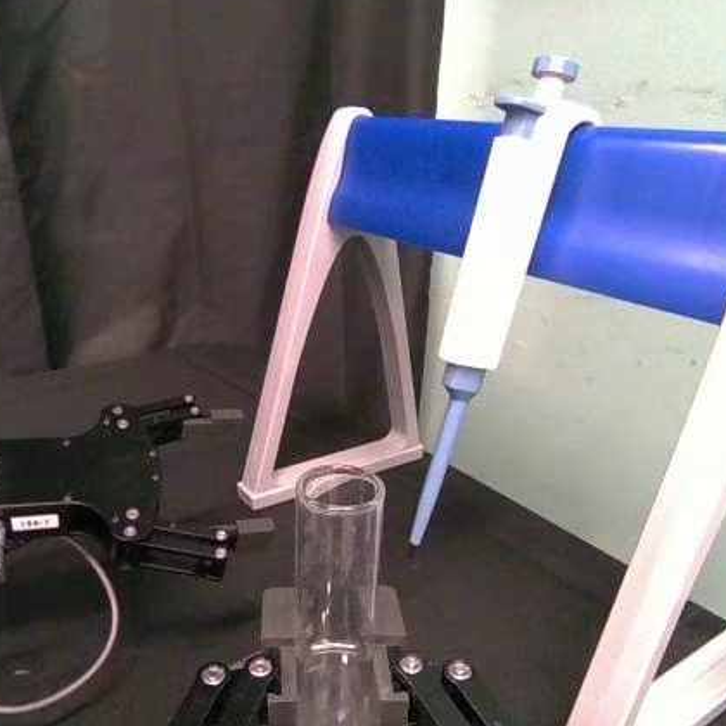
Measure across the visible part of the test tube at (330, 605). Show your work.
Actual size ≈ 1.6 cm
Endpoints: (298, 605), (374, 605)
Size in the image = 374 − 298 = 76 px
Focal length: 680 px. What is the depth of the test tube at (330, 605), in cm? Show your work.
Distance from the camera = focal length × actual size ÷ size in the image = 680 × 1.6 ÷ 76 = 14.3 cm
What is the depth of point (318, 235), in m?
0.45
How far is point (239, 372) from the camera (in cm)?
73.8
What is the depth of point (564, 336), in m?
0.78
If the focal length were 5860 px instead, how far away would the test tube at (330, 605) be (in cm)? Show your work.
Distance from the camera = focal length × actual size ÷ size in the image = 5860 × 1.6 ÷ 76 = 123.4 cm
